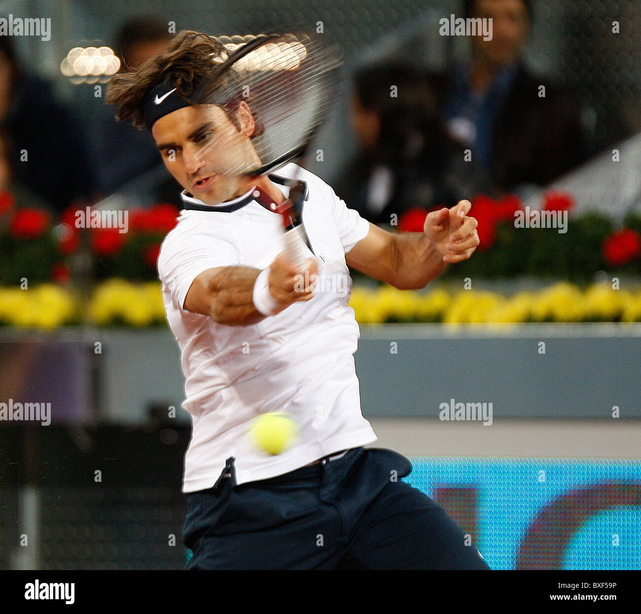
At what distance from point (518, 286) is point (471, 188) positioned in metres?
0.64

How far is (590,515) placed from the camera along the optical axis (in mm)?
4059

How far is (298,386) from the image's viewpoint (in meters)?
2.89

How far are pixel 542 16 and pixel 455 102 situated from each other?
719 millimetres

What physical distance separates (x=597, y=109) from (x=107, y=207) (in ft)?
6.29

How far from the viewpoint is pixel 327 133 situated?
659cm

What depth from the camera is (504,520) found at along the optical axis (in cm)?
408

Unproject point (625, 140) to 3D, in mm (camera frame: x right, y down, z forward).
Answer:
(1176, -643, 6660)

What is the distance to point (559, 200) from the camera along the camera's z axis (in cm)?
566

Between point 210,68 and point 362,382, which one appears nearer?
point 210,68

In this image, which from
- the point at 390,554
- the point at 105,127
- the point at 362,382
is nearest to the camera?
the point at 390,554

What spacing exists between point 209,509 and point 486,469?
145 centimetres

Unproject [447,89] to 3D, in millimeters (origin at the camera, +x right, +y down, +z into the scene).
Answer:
(470, -805, 6395)

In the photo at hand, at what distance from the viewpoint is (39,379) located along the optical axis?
5125mm

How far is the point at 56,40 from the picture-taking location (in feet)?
19.5

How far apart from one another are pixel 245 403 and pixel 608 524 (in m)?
1.47

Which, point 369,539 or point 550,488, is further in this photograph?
point 550,488

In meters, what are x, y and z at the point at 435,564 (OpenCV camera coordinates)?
(0.19, 0.43, 2.91)

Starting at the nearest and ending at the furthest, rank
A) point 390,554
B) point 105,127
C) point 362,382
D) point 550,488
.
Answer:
point 390,554, point 550,488, point 362,382, point 105,127

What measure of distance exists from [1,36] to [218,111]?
9.74 ft

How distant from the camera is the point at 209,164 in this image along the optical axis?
2867mm

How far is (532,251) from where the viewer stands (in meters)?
5.50

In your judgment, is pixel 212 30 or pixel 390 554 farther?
pixel 212 30
